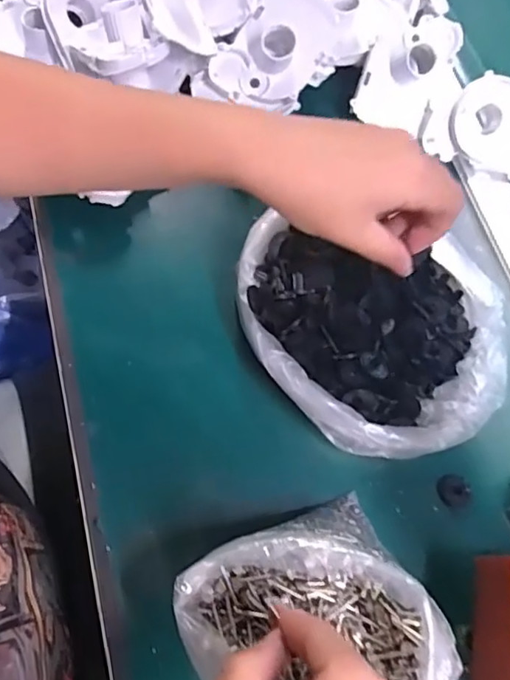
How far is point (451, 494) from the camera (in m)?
0.364
